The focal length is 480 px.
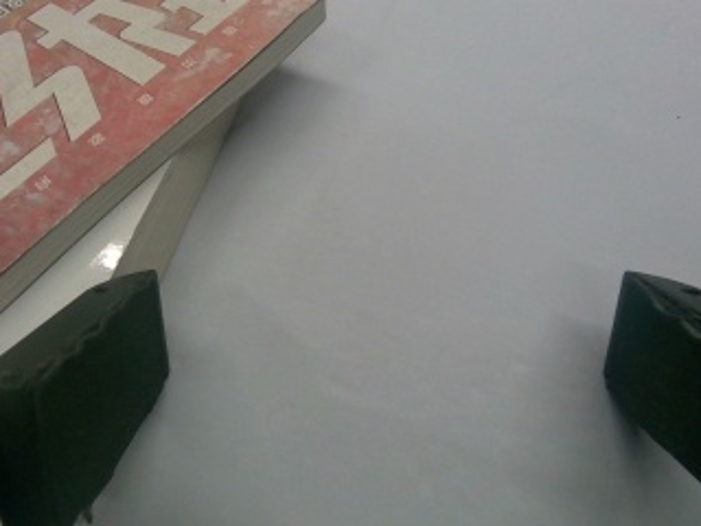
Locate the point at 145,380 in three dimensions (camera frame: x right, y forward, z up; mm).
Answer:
(-34, 77, -19)

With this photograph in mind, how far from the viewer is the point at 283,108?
13.1 centimetres

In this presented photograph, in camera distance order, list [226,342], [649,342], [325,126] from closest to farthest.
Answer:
[649,342]
[226,342]
[325,126]

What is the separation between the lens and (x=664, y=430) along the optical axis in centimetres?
7.3

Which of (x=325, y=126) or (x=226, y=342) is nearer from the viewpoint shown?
(x=226, y=342)

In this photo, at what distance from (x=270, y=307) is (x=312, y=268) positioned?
0.043ft

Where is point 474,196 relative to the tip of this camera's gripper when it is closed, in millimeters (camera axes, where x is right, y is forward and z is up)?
(24, 6, 23)

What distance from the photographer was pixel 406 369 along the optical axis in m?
0.098

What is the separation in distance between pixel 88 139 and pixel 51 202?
16 millimetres

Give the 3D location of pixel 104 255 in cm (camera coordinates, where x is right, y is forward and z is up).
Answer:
(-4.7, 8.9, 0.1)

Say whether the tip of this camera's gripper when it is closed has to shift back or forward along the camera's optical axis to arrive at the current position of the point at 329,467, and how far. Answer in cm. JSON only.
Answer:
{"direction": "back", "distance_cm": 2.3}

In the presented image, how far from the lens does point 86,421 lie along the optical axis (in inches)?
2.49

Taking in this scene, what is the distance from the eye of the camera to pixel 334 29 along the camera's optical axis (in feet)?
0.482

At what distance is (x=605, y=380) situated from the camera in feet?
0.319

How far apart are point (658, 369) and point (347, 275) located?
0.200 feet

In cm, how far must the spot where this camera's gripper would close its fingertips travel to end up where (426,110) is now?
5.4

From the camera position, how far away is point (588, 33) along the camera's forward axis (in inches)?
5.77

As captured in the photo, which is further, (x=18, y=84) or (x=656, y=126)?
(x=656, y=126)

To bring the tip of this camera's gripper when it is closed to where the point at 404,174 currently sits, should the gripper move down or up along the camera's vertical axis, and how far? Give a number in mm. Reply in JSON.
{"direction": "up", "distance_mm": 29}

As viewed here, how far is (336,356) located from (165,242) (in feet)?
0.149

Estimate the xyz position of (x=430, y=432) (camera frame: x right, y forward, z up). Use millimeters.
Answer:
(16, 93, -33)

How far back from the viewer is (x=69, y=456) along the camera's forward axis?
6.0 centimetres

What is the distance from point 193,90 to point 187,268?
39mm

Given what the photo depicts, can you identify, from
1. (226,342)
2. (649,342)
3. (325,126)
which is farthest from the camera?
(325,126)

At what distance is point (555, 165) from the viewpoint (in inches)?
4.85

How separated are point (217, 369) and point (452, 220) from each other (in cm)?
6.3
